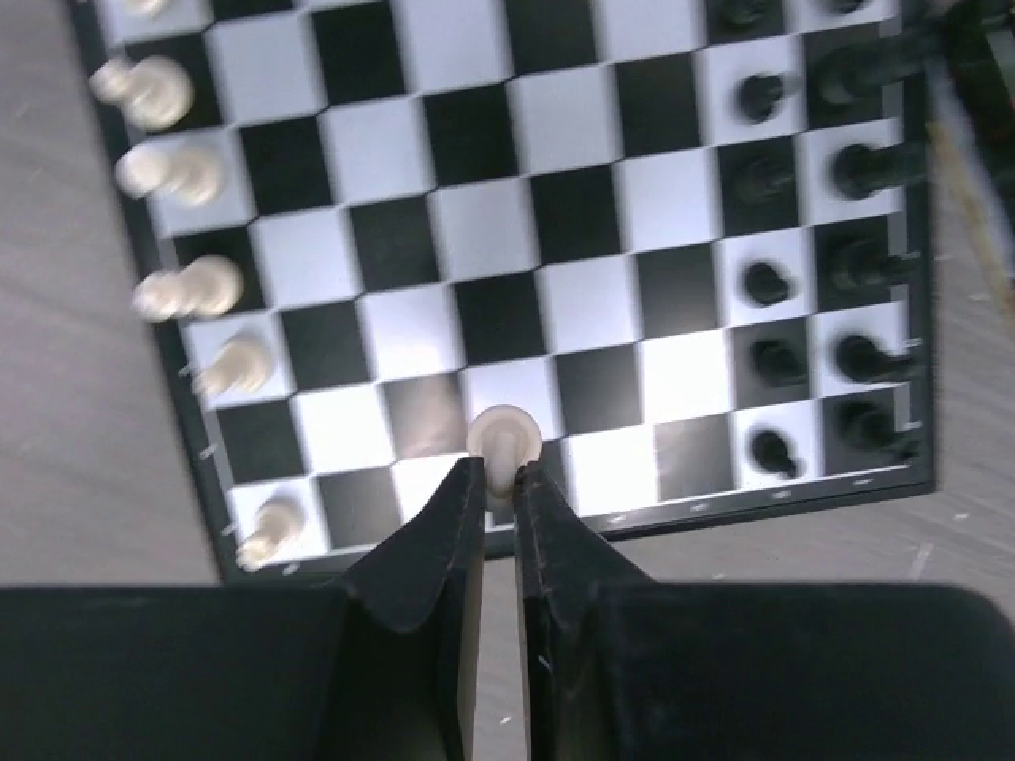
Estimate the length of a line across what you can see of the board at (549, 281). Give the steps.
Physical size ≈ 24.5 cm
Endpoints: (243, 289), (930, 273)
Apparent size = √((930 - 243)² + (289 - 273)²) = 687 px
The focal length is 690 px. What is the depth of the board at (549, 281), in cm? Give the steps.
Distance from the camera = focal length × physical size / apparent size = 690 × 24.5 / 687 = 24.6 cm
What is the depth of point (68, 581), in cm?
28.5
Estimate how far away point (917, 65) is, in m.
0.226
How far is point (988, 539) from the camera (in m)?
0.284
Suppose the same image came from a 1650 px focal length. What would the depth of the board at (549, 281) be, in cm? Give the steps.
Distance from the camera = focal length × physical size / apparent size = 1650 × 24.5 / 687 = 58.8 cm
